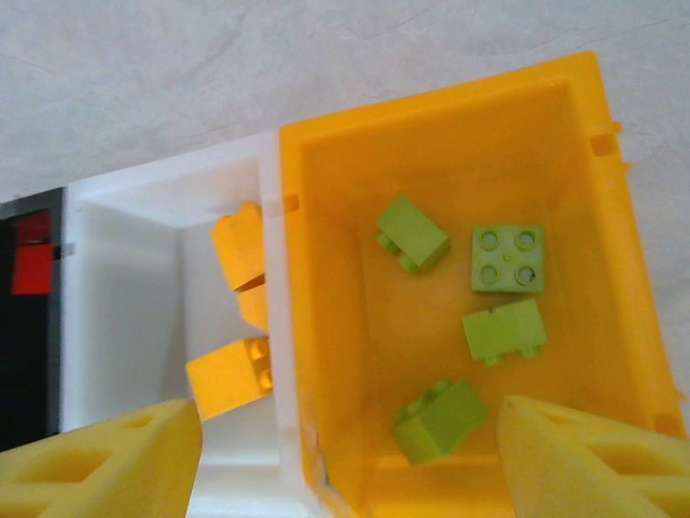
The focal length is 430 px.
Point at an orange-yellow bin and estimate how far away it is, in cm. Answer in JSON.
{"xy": [515, 146], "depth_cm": 18.3}
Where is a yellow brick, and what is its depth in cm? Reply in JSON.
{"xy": [231, 377], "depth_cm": 22.0}
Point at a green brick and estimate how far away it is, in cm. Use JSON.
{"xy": [507, 250], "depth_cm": 19.5}
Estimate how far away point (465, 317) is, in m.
0.186
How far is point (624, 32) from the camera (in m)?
0.212
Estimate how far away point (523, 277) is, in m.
0.192
